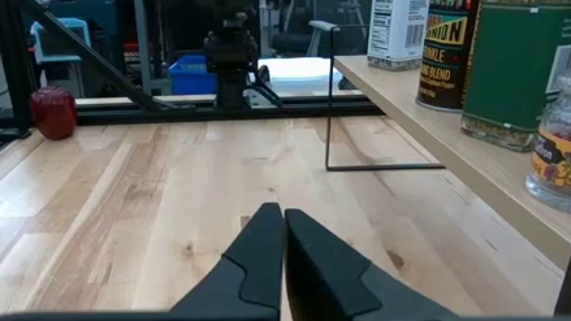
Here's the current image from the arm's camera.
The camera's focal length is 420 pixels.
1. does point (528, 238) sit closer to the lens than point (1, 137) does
yes
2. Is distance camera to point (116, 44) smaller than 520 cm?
yes
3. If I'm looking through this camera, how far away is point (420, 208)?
approx. 47.5 cm
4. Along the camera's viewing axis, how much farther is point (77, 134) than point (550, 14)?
approx. 46.7 cm
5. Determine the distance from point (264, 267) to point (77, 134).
approx. 69.9 cm
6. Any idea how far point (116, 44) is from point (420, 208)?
approx. 241.9 cm
